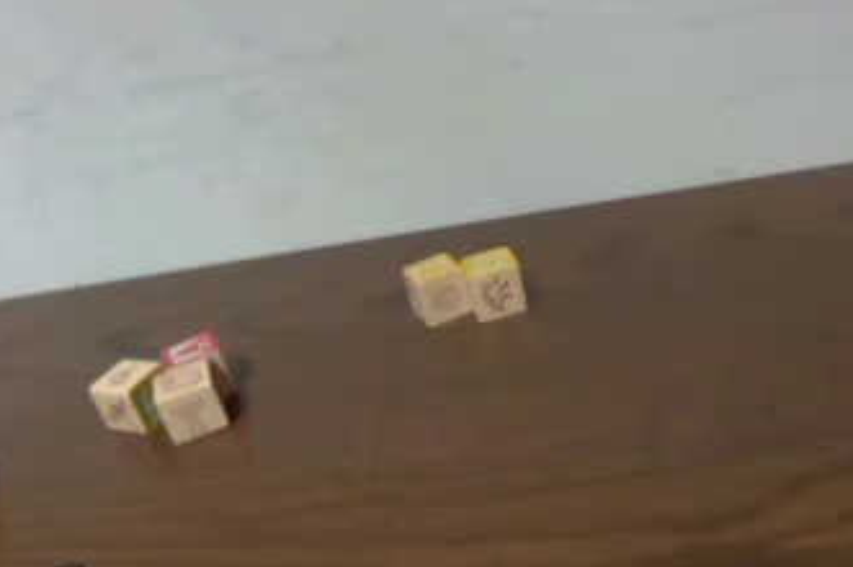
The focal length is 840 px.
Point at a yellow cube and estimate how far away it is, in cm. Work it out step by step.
Position in the image: (488, 266)
Edges: (486, 251), (503, 315)
Span in the image = √((503 − 486)² + (315 − 251)²) = 66 px
True span ≈ 4.0 cm
Distance from the camera = focal length × true span ÷ span in the image = 840 × 4.0 ÷ 66 = 50.9 cm
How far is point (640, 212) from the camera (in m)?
0.576
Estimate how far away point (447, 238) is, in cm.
60.5
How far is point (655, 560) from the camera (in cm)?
31.5
